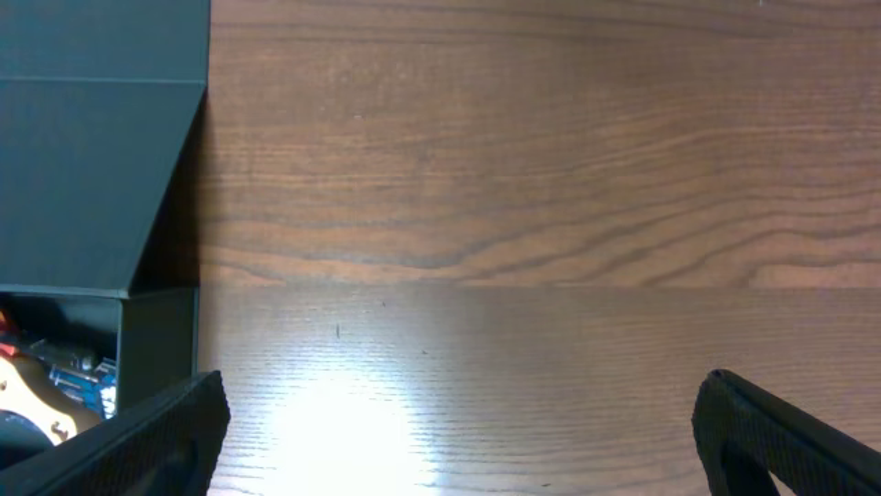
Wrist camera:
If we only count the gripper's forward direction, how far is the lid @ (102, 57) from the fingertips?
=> 328 millimetres
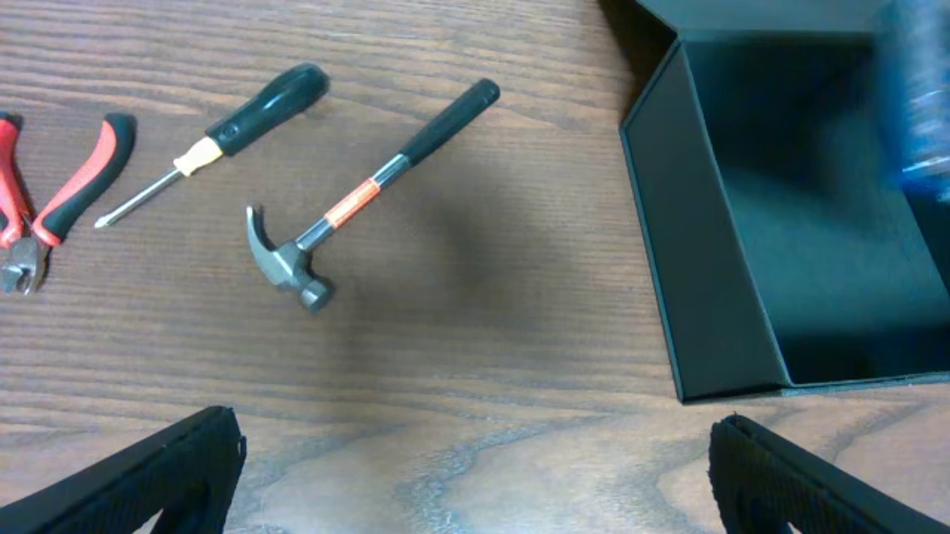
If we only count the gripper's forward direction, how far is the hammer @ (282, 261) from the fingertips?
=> 156 millimetres
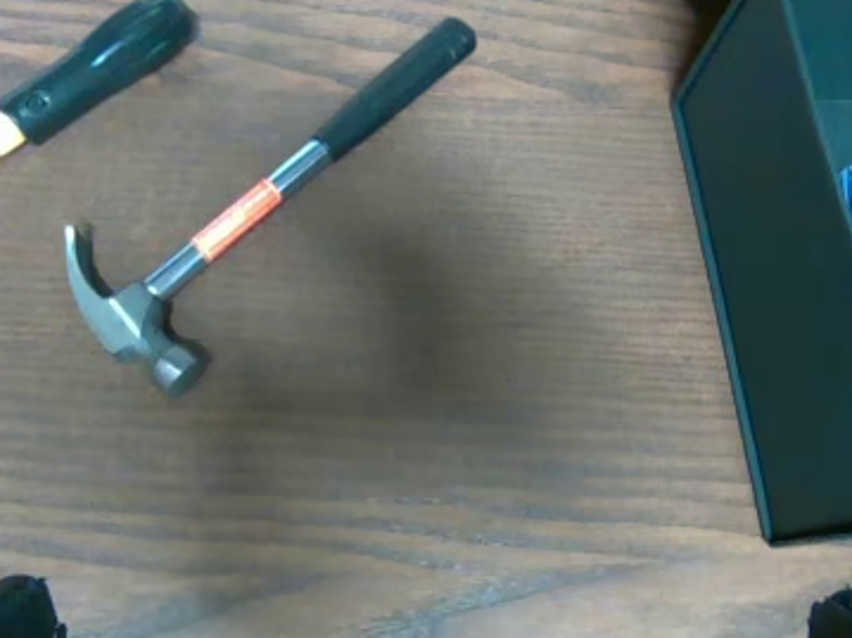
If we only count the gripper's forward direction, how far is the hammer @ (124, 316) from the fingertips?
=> 157 millimetres
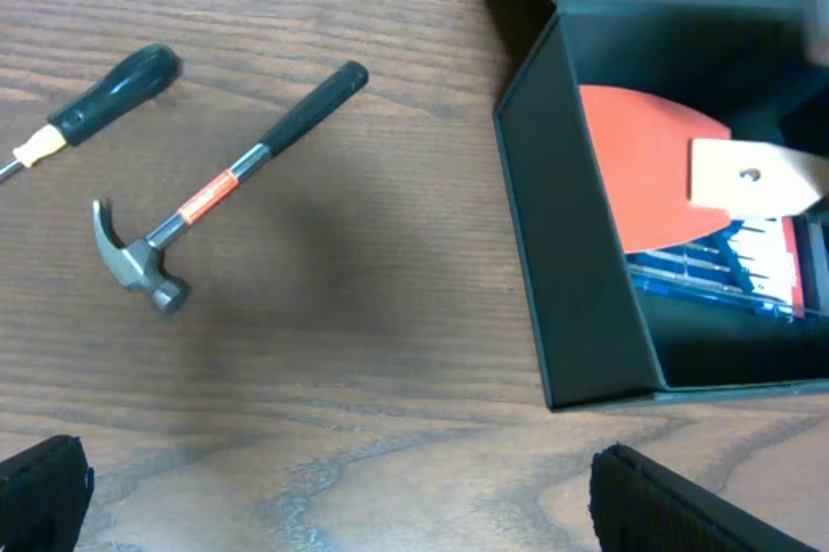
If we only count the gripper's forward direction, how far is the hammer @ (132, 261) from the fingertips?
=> 156 millimetres
